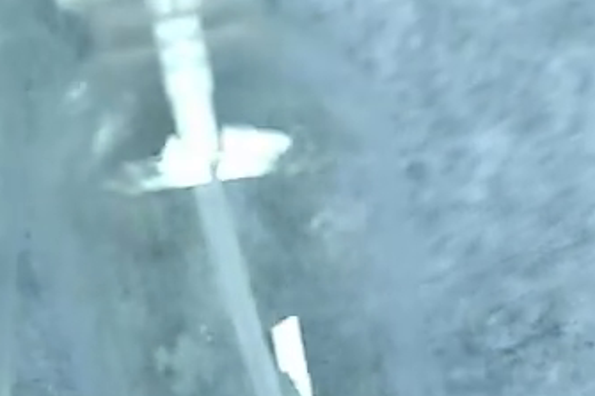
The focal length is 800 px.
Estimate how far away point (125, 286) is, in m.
0.113
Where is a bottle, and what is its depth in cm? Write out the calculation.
Pixel: (228, 254)
Opposite edges: (69, 345), (412, 277)
Size in the image = √((412 - 69)² + (345 - 277)²) = 350 px
Physical size ≈ 5.0 cm
Distance from the camera = focal length · physical size / size in the image = 800 · 5.0 / 350 = 11.4 cm
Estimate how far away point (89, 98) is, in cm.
10.5
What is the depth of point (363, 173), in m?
0.109
